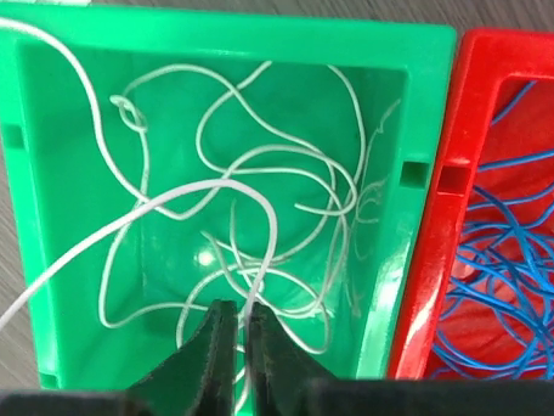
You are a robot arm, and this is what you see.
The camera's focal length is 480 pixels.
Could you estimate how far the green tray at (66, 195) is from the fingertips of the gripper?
about 2.7 inches
